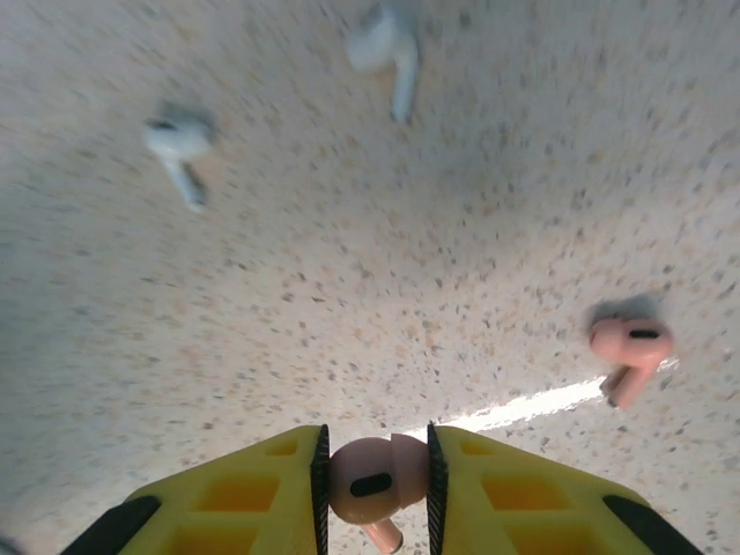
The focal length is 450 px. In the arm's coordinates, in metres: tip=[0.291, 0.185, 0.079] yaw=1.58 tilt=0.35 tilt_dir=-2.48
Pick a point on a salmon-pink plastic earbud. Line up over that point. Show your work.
Salmon-pink plastic earbud: at (378, 476)
Where the gripper would land: (378, 450)
Error right in the image ≈ 0.003 m
Error up in the image ≈ 0.002 m
Image right, in the arm's axes = (cos(yaw), sin(yaw)) = (cos(1.58), sin(1.58)) = (-0.009, 1.000)
Image up, in the arm's axes = (-sin(yaw), cos(yaw)) = (-1.000, -0.009)
Move = error right * image right + error up * image up = 0.003 * (-0.009, 1.000) + 0.002 * (-1.000, -0.009) = (-0.002, 0.003) m
New position = tip + move = (0.291, 0.185) + (-0.002, 0.003) = (0.289, 0.188) m
Length of the move = sqrt((-0.002)^2 + 0.003^2) = 0.004 m
Lined up to begin with (within 0.02 m)? 0.004 < 0.02, so yes
